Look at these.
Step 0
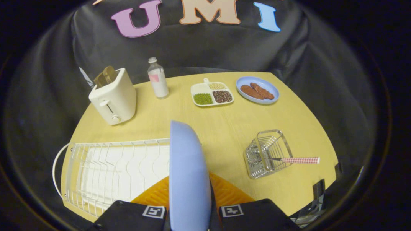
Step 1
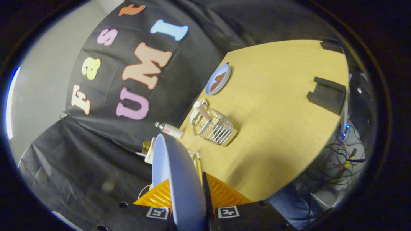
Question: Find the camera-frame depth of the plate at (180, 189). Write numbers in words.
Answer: Seven centimetres.

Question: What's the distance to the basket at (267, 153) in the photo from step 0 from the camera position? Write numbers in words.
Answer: Thirty-one centimetres.

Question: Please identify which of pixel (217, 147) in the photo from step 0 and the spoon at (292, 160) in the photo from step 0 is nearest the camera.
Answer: The spoon at (292, 160) in the photo from step 0.

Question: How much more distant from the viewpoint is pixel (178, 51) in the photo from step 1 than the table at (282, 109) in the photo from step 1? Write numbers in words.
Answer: Fifty-nine centimetres.

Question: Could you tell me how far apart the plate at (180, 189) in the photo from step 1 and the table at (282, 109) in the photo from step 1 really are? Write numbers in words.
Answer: Twenty-eight centimetres.

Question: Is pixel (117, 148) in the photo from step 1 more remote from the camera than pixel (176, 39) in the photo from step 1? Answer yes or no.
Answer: Yes.

